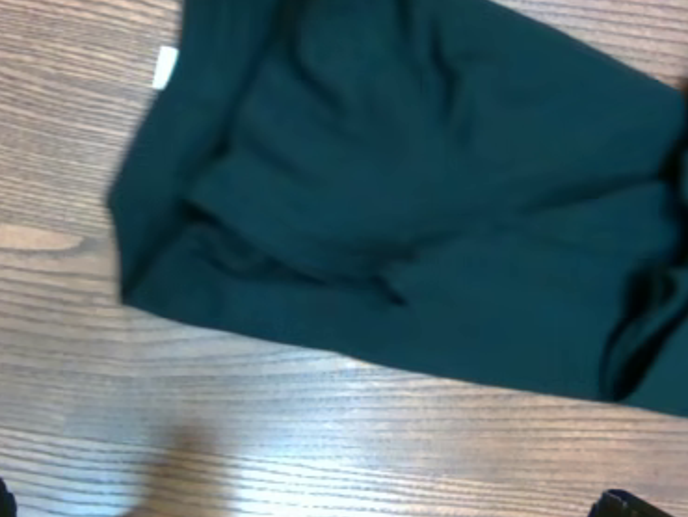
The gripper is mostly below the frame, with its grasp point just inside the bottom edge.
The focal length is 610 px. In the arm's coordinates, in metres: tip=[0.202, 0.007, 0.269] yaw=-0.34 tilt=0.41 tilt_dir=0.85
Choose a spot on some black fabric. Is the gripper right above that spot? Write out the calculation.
Black fabric: pixel (423, 194)
Going straight down, the gripper lands at: (226, 316)
Error right in the image ≈ 0.118 m
Error up in the image ≈ 0.076 m
Image right, in the arm's axes = (cos(yaw), sin(yaw)) = (cos(-0.34), sin(-0.34)) = (0.943, -0.333)
Image up, in the arm's axes = (-sin(yaw), cos(yaw)) = (0.333, 0.943)
Move = error right × image right + error up × image up = 0.118 × (0.943, -0.333) + 0.076 × (0.333, 0.943) = (0.137, 0.032) m
Target = tip + move = (0.202, 0.007) + (0.137, 0.032) = (0.339, 0.039) m
Length of the move = √(0.137² + 0.032²) = 0.141 m
Lined up (within 0.02 m)? 0.141 ≥ 0.02, so no
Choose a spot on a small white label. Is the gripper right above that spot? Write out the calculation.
Small white label: pixel (166, 60)
Going straight down, the gripper lands at: (226, 316)
Error right in the image ≈ -0.036 m
Error up in the image ≈ 0.151 m
Image right, in the arm's axes = (cos(yaw), sin(yaw)) = (cos(-0.34), sin(-0.34)) = (0.943, -0.333)
Image up, in the arm's axes = (-sin(yaw), cos(yaw)) = (0.333, 0.943)
Move = error right × image right + error up × image up = -0.036 × (0.943, -0.333) + 0.151 × (0.333, 0.943) = (0.016, 0.154) m
Target = tip + move = (0.202, 0.007) + (0.016, 0.154) = (0.218, 0.161) m
Length of the move = √(0.016² + 0.154²) = 0.155 m
Lined up (within 0.02 m)? 0.155 ≥ 0.02, so no
